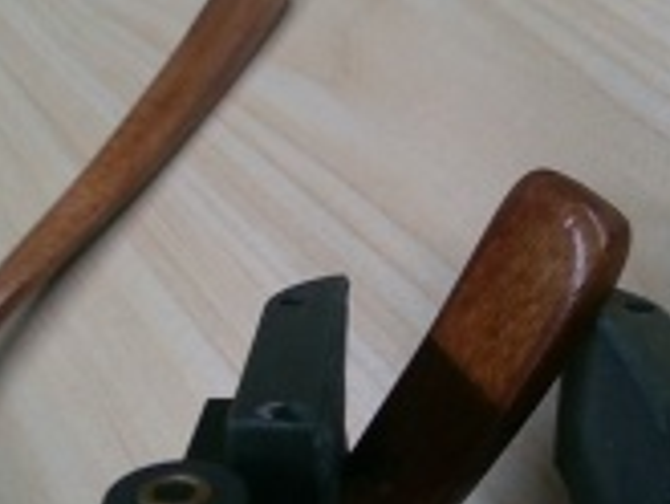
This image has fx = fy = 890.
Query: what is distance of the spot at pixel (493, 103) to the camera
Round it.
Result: 15 cm.
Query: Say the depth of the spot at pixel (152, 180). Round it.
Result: 18 cm.
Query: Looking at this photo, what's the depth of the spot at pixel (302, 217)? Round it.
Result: 16 cm.
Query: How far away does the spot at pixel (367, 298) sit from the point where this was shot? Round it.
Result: 14 cm.
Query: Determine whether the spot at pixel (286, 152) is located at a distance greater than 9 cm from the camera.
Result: Yes.
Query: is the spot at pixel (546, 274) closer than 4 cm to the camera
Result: No.
